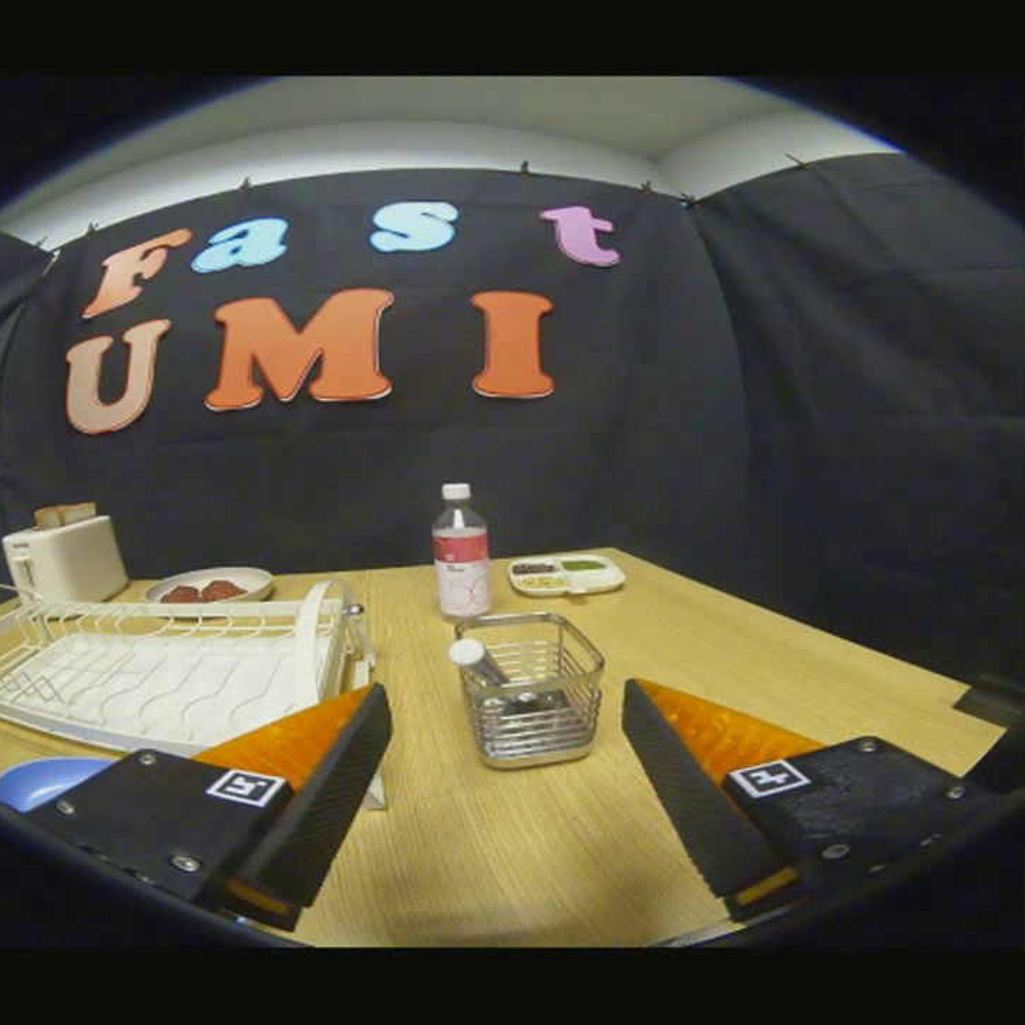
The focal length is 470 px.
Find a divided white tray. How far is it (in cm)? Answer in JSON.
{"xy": [567, 574], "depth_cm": 64.2}
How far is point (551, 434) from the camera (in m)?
0.840
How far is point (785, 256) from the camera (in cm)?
69.6
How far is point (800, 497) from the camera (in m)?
0.825
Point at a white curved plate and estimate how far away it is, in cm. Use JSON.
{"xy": [241, 578], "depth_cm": 68.6}
